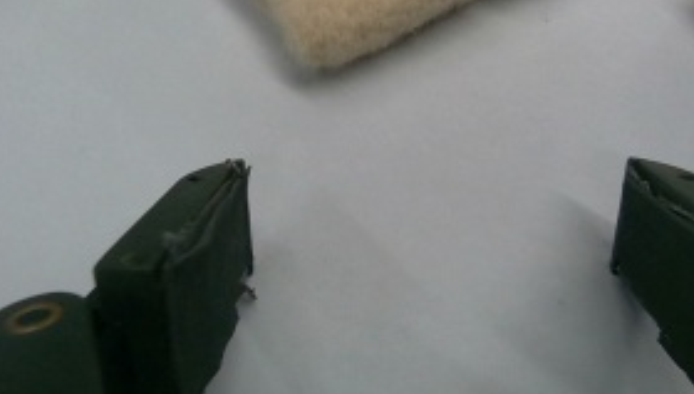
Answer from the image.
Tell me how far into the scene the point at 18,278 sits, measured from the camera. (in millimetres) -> approximately 115 millimetres
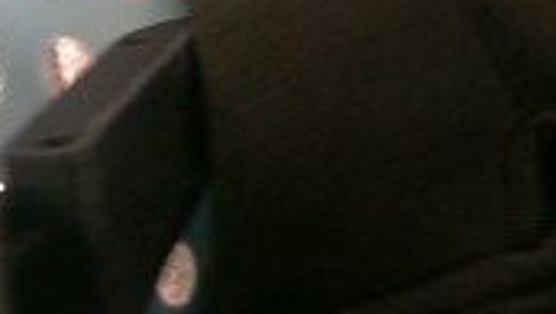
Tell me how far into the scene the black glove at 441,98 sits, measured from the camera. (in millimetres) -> approximately 88 millimetres
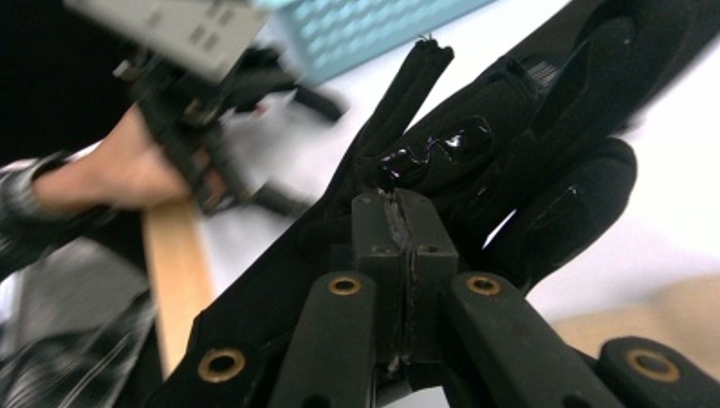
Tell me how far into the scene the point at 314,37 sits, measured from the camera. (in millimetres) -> approximately 308 millimetres
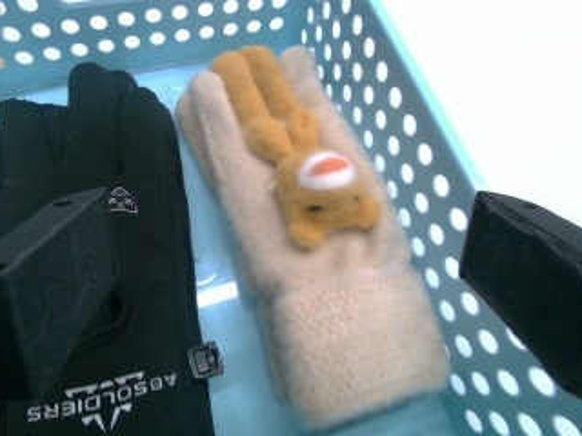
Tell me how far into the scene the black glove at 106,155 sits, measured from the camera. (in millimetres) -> approximately 178 millimetres
